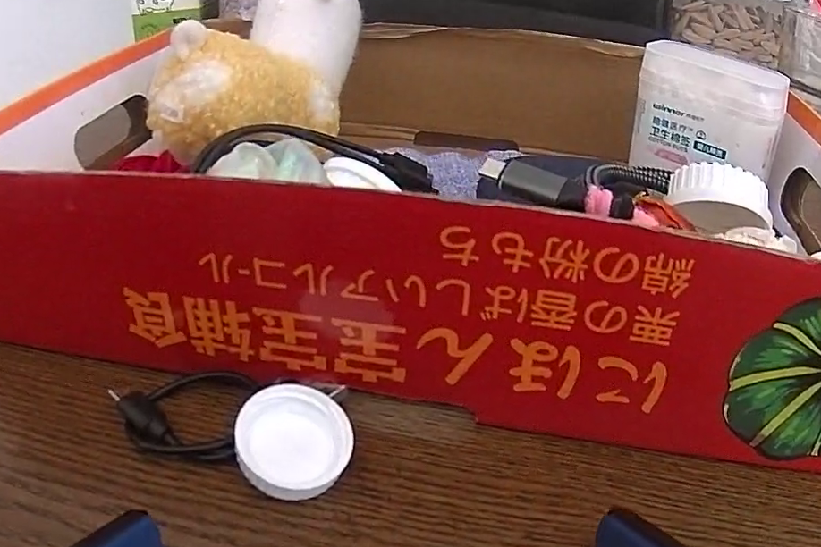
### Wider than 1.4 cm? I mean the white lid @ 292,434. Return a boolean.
True

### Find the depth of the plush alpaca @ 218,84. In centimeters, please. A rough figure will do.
23 cm

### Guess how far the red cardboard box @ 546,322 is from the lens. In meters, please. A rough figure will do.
0.16 m

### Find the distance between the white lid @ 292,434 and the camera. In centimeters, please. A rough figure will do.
17 cm

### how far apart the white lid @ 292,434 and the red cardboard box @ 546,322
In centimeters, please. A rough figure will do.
7 cm

